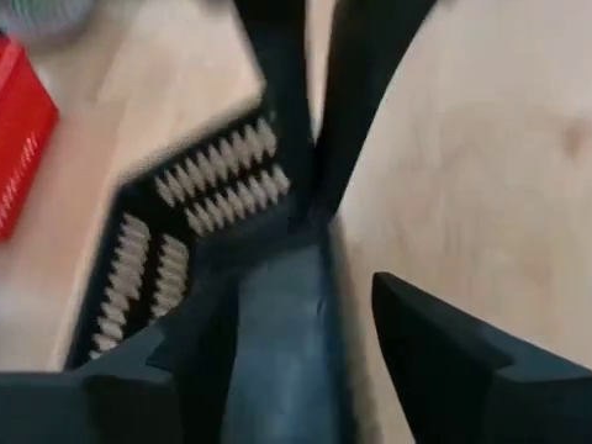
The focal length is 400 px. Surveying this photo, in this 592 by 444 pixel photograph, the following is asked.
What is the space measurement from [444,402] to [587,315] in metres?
0.156

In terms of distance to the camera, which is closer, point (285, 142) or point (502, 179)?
point (285, 142)

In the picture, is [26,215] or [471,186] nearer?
[471,186]

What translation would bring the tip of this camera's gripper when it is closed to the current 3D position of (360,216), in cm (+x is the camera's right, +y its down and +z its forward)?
(3.4, -2.3, 12.2)

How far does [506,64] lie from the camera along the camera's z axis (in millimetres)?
256

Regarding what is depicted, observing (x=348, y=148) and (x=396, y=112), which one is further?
(x=396, y=112)

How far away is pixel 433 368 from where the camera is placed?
0.076 meters

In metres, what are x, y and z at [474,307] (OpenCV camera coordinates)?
(0.086, 0.042, 0.199)

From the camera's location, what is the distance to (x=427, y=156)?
0.787 ft

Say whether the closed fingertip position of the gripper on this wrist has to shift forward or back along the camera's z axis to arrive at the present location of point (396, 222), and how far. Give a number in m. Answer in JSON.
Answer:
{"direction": "forward", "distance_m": 0.116}

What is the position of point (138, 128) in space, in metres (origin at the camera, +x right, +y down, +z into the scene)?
(-0.122, -0.072, 0.301)

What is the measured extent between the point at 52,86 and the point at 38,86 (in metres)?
0.057

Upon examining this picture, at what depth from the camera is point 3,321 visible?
251mm

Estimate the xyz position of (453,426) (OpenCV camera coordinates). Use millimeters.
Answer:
(27, 35, 70)

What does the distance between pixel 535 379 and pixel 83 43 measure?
435mm

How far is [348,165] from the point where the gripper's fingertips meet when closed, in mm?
39

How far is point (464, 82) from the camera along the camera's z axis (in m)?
0.257

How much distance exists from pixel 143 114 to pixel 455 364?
0.301 meters

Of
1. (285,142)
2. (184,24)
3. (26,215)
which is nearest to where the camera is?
(285,142)

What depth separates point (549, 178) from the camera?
0.719 ft

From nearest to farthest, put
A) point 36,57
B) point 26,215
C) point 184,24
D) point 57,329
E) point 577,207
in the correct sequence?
point 577,207
point 57,329
point 26,215
point 184,24
point 36,57

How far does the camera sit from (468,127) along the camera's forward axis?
24.2 cm

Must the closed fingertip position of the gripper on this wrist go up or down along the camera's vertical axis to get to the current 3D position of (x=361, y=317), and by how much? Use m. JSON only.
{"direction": "down", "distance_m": 0.029}

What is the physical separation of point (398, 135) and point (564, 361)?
20.2 centimetres

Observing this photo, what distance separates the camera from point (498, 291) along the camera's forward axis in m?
0.200

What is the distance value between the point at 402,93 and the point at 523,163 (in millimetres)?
84

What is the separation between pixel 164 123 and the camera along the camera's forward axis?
0.978 ft
